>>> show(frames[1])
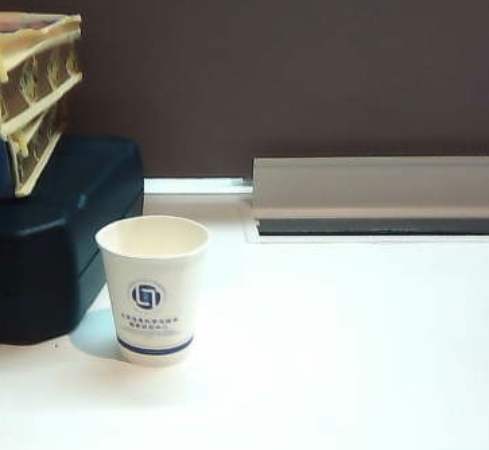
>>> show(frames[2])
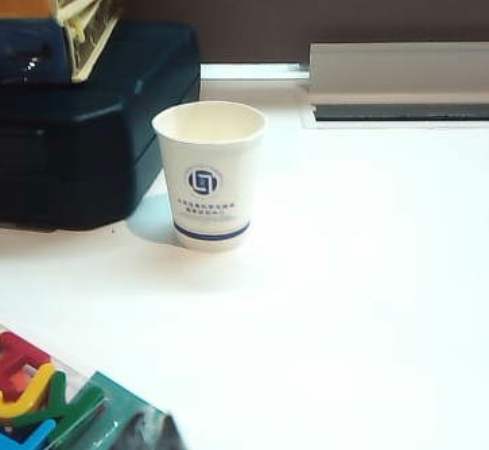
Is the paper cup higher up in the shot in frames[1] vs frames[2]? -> no
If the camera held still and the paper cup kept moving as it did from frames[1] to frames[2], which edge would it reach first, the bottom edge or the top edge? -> the top edge
